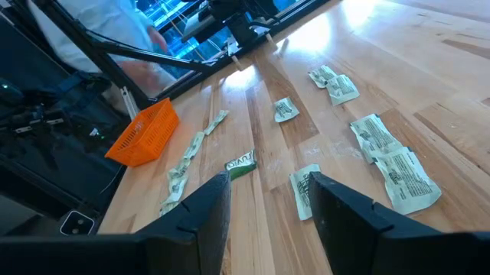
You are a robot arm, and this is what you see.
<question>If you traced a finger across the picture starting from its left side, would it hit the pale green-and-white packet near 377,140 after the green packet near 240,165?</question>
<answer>yes</answer>
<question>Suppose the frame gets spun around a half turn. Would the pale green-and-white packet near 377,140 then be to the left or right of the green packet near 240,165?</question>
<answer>left</answer>
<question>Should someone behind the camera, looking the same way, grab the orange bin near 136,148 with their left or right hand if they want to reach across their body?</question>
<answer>right</answer>
